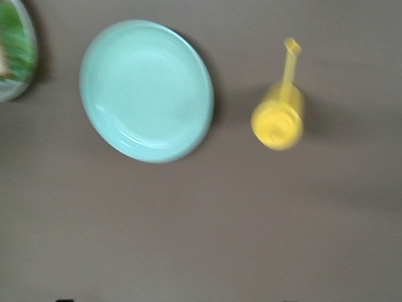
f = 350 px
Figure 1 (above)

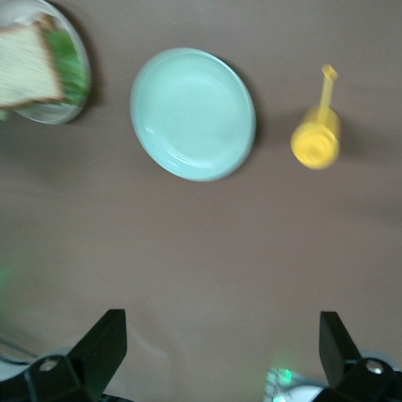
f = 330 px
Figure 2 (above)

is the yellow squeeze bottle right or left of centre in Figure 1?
right
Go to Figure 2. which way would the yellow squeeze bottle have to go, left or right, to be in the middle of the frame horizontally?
left
